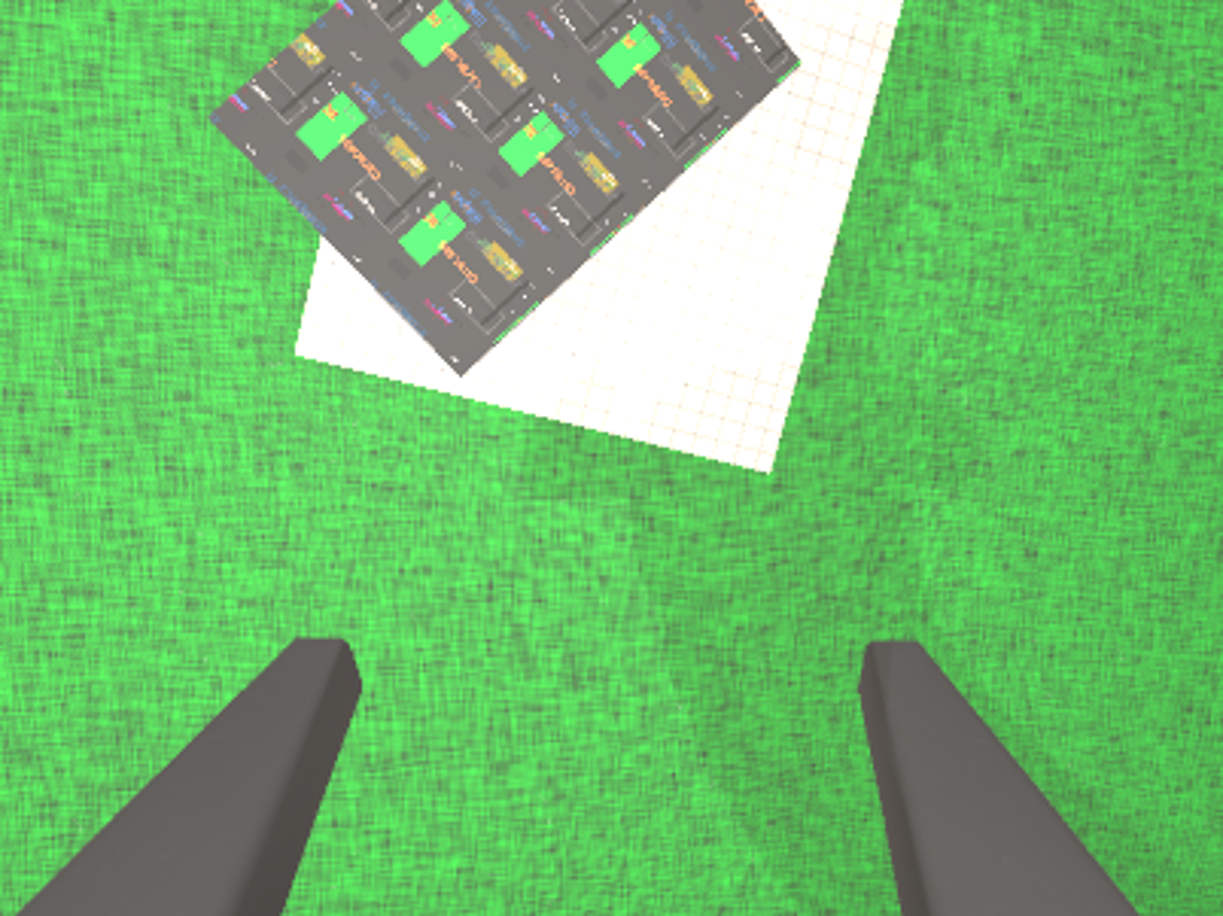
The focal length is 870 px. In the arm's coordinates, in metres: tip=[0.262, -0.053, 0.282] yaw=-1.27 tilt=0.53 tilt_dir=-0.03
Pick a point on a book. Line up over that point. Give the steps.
Book: at (512, 83)
Where the gripper would land: (543, 430)
Offset right in the image ≈ -0.010 m
Offset up in the image ≈ 0.142 m
Image right, in the arm's axes = (cos(yaw), sin(yaw)) = (cos(-1.27), sin(-1.27)) = (0.296, -0.955)
Image up, in the arm's axes = (-sin(yaw), cos(yaw)) = (0.955, 0.296)
Move = offset right * image right + offset up * image up = -0.010 * (0.296, -0.955) + 0.142 * (0.955, 0.296) = (0.133, 0.052) m
Goal = tip + move = (0.262, -0.053) + (0.133, 0.052) = (0.395, -0.001) m
Distance to move = sqrt(0.133^2 + 0.052^2) = 0.143 m
Already lined up (within 0.02 m)? 0.143 >= 0.02, so no
